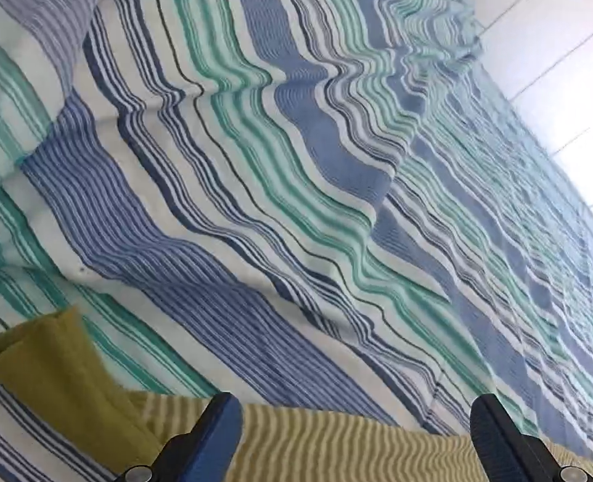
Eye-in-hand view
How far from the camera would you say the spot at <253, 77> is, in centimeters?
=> 27.5 centimeters
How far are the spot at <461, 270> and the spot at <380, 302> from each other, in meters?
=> 0.163 meters
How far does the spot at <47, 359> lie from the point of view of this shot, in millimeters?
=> 141 millimeters
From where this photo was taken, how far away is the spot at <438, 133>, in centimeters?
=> 58.4 centimeters
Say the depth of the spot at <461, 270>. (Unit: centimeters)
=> 40.0 centimeters
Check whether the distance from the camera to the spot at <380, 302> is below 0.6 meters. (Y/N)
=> Y
